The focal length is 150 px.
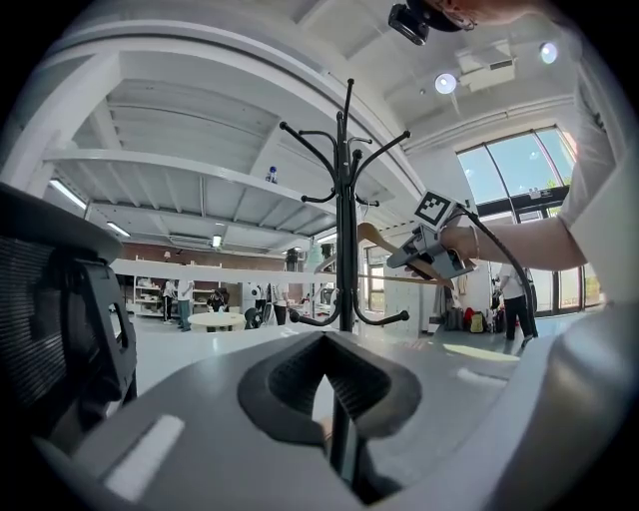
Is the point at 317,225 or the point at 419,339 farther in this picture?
the point at 419,339

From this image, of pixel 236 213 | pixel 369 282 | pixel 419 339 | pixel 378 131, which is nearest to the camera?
pixel 236 213

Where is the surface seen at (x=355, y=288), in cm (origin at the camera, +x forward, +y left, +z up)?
(32.7, -7.8, -7.7)

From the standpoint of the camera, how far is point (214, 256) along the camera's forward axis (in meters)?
3.89

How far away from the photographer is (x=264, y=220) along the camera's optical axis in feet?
3.44

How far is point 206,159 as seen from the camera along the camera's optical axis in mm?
1410

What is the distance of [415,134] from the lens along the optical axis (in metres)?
3.11

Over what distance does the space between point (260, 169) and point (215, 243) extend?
2781 mm

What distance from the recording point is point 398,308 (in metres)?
3.33

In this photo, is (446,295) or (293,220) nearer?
(293,220)

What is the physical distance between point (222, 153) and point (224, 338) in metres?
1.92

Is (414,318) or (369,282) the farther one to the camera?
(369,282)

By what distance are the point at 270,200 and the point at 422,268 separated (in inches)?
29.84

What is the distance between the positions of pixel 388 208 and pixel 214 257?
187.56 inches

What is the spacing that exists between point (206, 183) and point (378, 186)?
2.32 meters

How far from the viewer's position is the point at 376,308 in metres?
4.49

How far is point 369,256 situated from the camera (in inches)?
186.95

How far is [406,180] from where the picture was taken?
6.120 feet

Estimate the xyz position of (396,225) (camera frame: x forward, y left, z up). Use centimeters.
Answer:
(375.6, -203.0, 79.5)

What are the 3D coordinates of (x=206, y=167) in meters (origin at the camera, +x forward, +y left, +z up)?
(0.471, 0.464, 0.354)

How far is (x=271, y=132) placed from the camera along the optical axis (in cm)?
113.4

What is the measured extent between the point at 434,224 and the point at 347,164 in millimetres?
286

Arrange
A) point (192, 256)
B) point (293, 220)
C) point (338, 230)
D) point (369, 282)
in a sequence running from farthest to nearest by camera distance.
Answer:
point (369, 282), point (192, 256), point (293, 220), point (338, 230)
